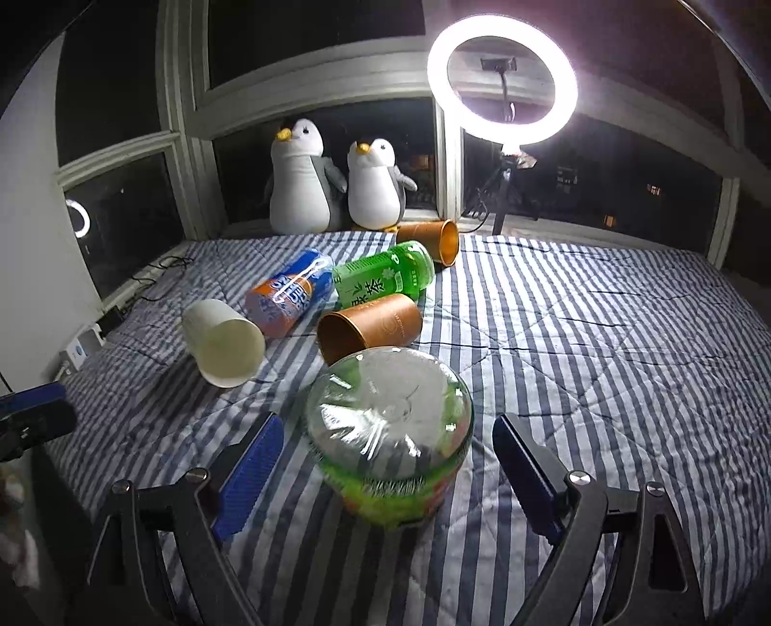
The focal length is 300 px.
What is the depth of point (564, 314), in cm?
34.2
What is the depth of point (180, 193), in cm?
66.5
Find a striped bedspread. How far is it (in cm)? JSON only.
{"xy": [632, 361], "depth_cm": 26.1}
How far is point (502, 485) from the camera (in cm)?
18.8
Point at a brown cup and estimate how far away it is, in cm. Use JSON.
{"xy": [392, 320], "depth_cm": 26.8}
